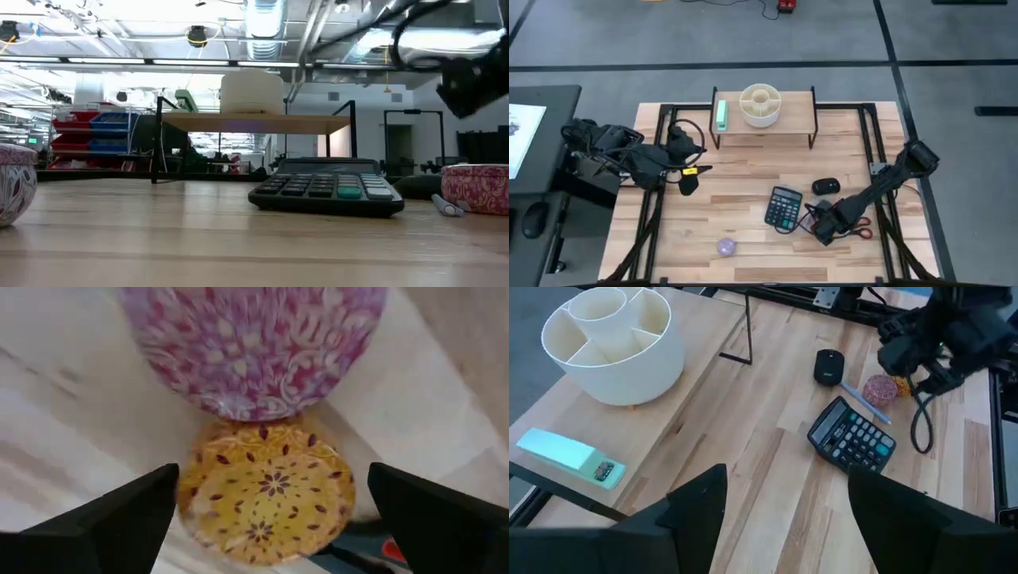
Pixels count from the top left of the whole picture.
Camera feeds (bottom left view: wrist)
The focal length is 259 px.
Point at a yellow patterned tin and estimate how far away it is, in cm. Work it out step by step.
Position in the image: (266, 495)
Edges: (176, 496), (355, 486)
Apparent span = sqrt((355 - 176)^2 + (496 - 486)^2) = 179 px
Real span: about 5.8 cm
Distance = focal length * real span / apparent span = 259 * 5.8 / 179 = 8.4 cm
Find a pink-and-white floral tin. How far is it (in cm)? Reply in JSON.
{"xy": [254, 346], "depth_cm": 6.0}
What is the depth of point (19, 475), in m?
0.123
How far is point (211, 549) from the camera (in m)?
0.094
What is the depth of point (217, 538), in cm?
9.2
